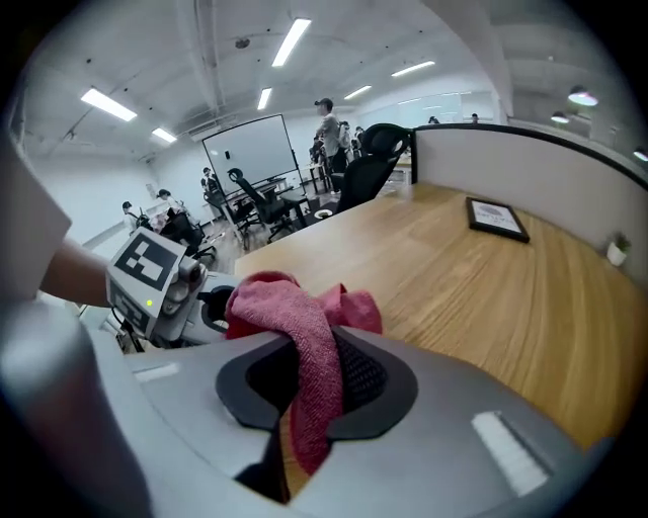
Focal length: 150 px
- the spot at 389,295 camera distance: 20.2 centimeters.
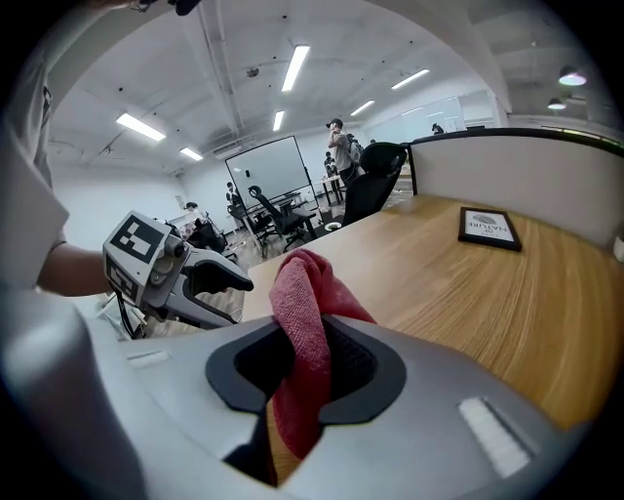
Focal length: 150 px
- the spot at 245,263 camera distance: 261.1 centimeters.
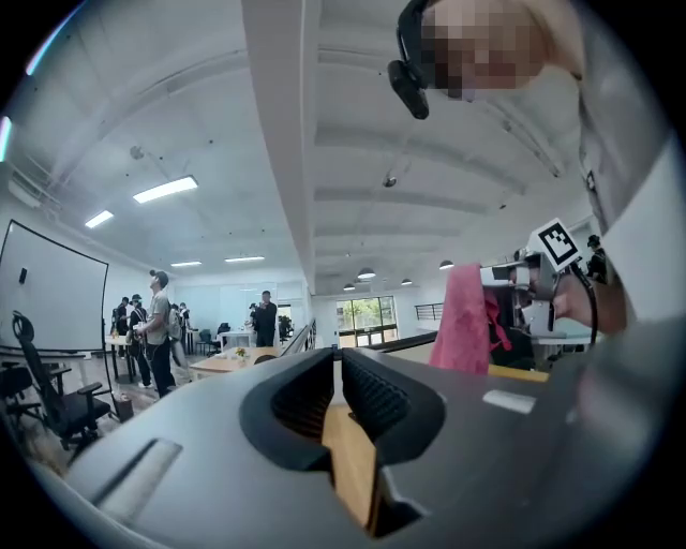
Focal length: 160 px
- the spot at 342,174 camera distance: 296.1 centimeters.
